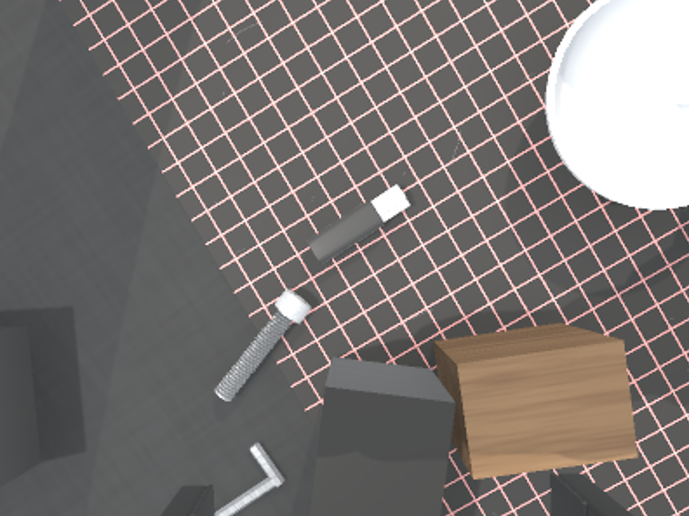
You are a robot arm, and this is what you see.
Q1. I'm trying to figure out how much farther back the spot at [441, 259] is than the block at [380, 456]. Any idea? No need to be exact.
A1. The additional distance from the camera to the spot at [441, 259], beyond the block at [380, 456], is 0.07 m.

Q2. What is the direct line distance between the bolt at [263, 343] and the plug at [357, 224]? No need to be exact.
A2. Taking depth into account, the bolt at [263, 343] and the plug at [357, 224] are 0.07 m apart.

Q3. Depth estimate for the bowl at [662, 92], please. No need to be exact.
A3. From the lens, the bowl at [662, 92] is about 0.29 m away.

Q4. Camera-to-plug at [357, 224] range? No need to be exact.
A4. The camera sees the plug at [357, 224] at a depth of 0.28 m.

Q5. Which one is farther, camera-wise: the spot at [489, 443] or the bolt at [263, 343]?
A5. Comparing the spot at [489, 443] with the bolt at [263, 343], the object at greater depth is the bolt at [263, 343].

Q6. What's the depth of the hex key at [254, 490] in this frame? No need to be exact.
A6. In this image, the depth of the hex key at [254, 490] is roughly 0.29 m.

